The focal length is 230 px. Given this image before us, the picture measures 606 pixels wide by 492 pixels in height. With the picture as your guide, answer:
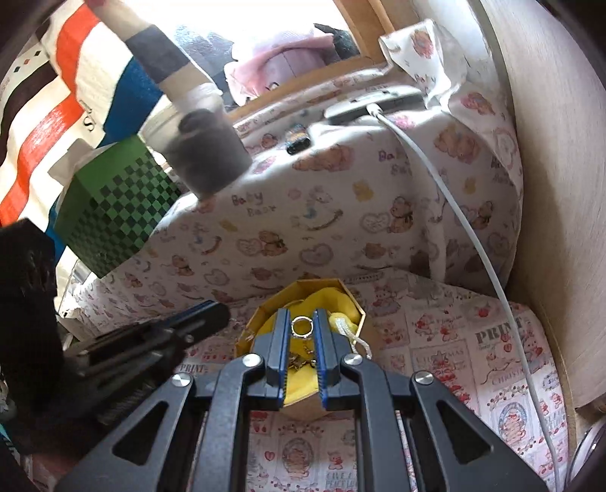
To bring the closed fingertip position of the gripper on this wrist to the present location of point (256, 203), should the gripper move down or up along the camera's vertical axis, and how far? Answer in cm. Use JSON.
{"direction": "up", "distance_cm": 8.2}

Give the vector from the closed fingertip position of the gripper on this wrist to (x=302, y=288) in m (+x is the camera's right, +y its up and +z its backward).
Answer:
(-0.001, 0.004, -0.100)

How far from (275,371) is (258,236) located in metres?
0.173

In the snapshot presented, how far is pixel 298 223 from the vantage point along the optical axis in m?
0.210

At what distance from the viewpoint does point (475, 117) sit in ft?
0.382

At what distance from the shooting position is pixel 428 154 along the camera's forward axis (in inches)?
5.85

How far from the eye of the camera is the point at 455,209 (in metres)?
0.105

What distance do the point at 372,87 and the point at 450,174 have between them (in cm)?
14.1

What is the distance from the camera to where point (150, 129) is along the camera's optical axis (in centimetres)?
16.3

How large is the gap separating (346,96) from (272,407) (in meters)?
0.287

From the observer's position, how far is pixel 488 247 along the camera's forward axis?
207 millimetres

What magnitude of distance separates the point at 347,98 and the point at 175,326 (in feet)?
0.893

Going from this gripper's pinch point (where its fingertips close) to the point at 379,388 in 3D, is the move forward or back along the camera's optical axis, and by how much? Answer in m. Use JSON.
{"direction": "back", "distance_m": 0.066}

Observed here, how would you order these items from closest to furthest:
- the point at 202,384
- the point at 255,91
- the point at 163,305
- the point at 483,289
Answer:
the point at 202,384 < the point at 483,289 < the point at 255,91 < the point at 163,305

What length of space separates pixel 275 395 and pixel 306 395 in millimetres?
78

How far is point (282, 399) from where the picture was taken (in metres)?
0.065

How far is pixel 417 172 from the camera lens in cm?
15.6

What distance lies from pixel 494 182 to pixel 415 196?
8.9 centimetres

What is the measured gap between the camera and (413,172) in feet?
0.525

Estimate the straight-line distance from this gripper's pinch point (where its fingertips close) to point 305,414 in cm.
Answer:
7.8

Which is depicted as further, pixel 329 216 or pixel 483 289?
pixel 483 289

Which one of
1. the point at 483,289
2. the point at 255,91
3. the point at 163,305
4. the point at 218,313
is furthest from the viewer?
the point at 163,305

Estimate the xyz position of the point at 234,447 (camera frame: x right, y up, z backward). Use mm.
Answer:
(-17, -48, -41)

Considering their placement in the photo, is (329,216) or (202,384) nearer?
(202,384)

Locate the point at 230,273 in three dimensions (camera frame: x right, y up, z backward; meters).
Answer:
(-0.087, -0.022, -0.274)

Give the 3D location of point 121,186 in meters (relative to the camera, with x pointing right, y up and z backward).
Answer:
(-0.226, 0.087, -0.216)

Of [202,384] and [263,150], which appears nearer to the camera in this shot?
[202,384]
